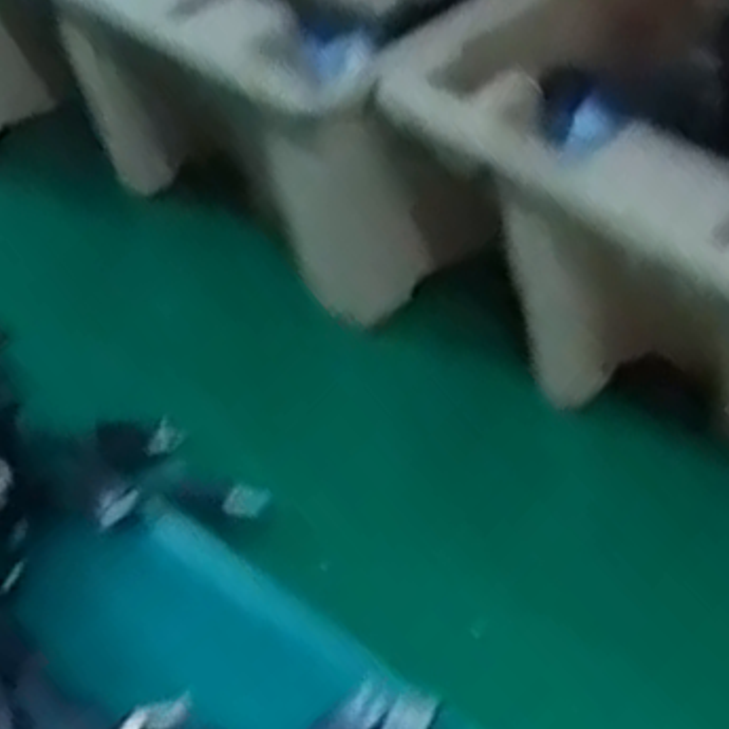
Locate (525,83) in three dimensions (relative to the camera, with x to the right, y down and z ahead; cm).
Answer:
(5.2, -9.1, 51.4)

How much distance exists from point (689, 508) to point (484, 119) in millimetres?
147

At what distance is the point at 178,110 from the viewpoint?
645 mm

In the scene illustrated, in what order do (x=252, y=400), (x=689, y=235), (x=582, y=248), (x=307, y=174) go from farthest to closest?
(x=252, y=400) → (x=307, y=174) → (x=582, y=248) → (x=689, y=235)

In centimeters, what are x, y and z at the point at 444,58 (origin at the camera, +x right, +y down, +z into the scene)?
(2.7, -10.0, 52.3)

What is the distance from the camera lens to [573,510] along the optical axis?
55.9 cm

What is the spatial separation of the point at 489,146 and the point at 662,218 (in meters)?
0.065

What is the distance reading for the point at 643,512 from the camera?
1.749 ft

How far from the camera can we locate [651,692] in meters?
0.519

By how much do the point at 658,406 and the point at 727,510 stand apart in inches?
1.80

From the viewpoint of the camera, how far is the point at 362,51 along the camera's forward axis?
534mm

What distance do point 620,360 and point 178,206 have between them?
0.817 feet

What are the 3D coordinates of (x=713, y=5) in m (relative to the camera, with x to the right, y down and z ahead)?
(0.122, -0.125, 0.552)

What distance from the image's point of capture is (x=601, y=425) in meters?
0.547

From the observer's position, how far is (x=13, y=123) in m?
0.729

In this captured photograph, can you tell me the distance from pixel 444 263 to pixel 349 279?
1.42 inches

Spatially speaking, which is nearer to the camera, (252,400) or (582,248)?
(582,248)

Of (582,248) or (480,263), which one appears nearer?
(582,248)

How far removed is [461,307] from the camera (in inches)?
23.05

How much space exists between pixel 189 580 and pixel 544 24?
22.1 centimetres

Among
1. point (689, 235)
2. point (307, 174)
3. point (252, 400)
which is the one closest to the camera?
point (689, 235)

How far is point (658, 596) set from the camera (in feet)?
1.711
